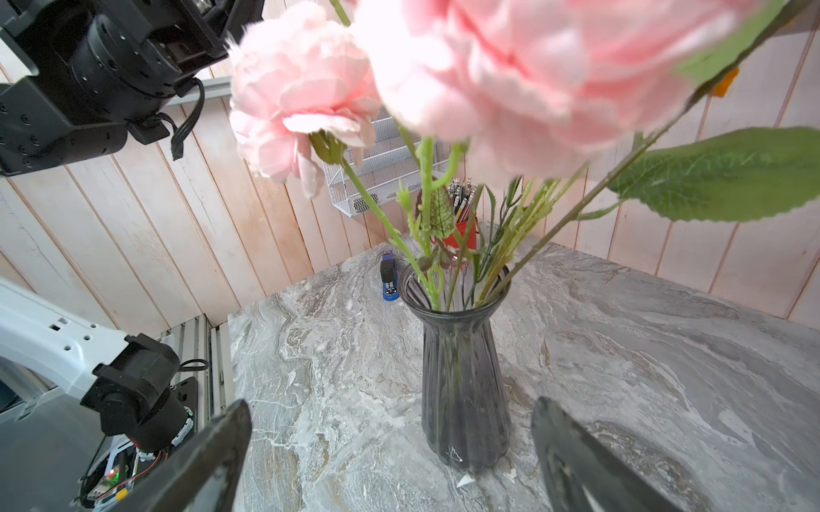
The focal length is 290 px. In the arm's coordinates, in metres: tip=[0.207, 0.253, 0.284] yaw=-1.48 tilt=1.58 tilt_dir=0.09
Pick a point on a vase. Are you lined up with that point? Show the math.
Vase: at (465, 413)
Going straight down, the gripper lands: below the image
Gap right in the image ~ 0.037 m
Gap up in the image ~ 0.129 m
Image right, in the arm's axes = (cos(yaw), sin(yaw)) = (cos(-1.48), sin(-1.48)) = (0.091, -0.996)
Image up, in the arm's axes = (-sin(yaw), cos(yaw)) = (0.996, 0.091)
Move = gap right * image right + gap up * image up = 0.037 * (0.091, -0.996) + 0.129 * (0.996, 0.091) = (0.132, -0.025) m
Goal = tip + move = (0.207, 0.253) + (0.132, -0.025) = (0.339, 0.228) m
Distance to move = sqrt(0.132**2 + (-0.025)**2) = 0.134 m
Lined up (within 0.02 m)? 0.134 >= 0.02, so no
